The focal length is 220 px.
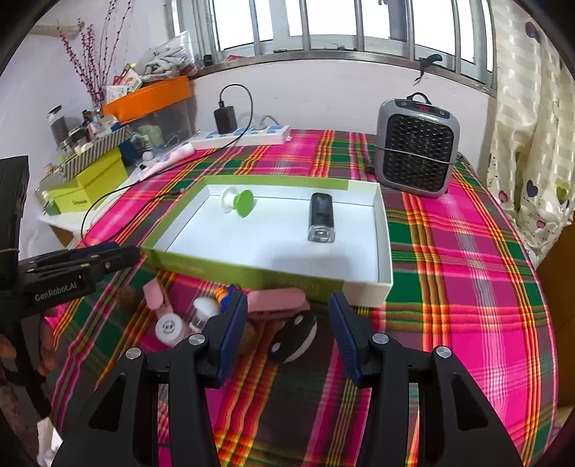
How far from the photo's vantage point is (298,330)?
5.50 inches

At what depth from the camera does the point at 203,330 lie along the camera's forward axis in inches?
3.26

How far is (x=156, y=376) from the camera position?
0.198 ft

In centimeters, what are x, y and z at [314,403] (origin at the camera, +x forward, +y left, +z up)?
(12.2, -2.0, -11.2)

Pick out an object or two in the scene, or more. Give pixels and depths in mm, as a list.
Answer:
- grey heater (417, 144): 226 mm
- pink clip (280, 302): 159 mm

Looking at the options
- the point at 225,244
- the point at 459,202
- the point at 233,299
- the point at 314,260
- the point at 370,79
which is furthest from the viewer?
the point at 370,79

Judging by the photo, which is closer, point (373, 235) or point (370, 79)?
point (373, 235)

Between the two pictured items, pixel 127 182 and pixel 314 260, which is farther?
pixel 127 182

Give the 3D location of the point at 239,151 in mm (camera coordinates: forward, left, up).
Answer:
(438, 98, 190)

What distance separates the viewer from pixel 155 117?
450mm

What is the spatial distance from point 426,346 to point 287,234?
0.585 ft

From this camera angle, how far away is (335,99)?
48.8 centimetres

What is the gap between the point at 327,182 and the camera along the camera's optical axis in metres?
0.26

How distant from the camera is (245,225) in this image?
0.26 m

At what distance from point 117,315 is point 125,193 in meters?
0.32

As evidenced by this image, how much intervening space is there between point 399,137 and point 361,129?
13.54 inches

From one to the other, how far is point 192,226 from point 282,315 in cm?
17.4

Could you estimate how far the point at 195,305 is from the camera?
0.16 metres
